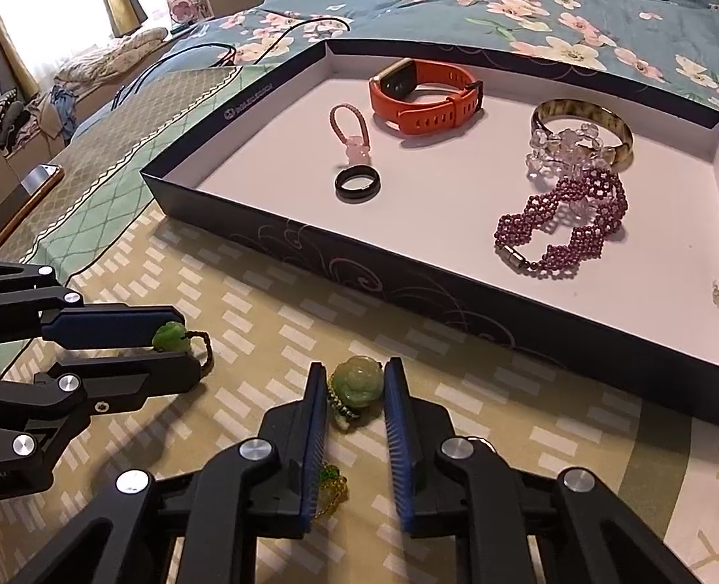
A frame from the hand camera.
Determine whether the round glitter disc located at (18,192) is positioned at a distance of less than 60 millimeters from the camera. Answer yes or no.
This photo doesn't show any round glitter disc.
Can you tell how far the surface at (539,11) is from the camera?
Approximately 512 millimeters.
